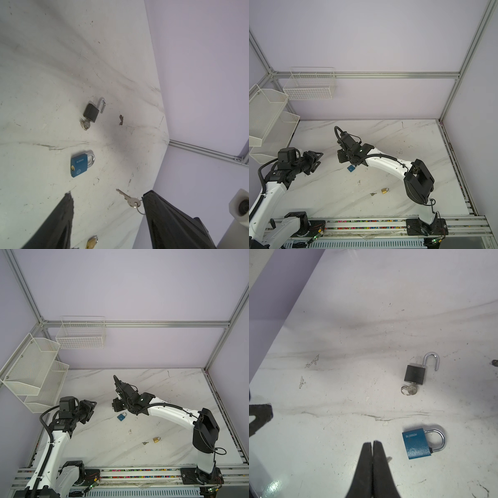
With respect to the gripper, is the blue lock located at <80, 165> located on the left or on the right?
Left
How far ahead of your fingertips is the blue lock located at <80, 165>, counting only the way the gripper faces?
About 6.3 in
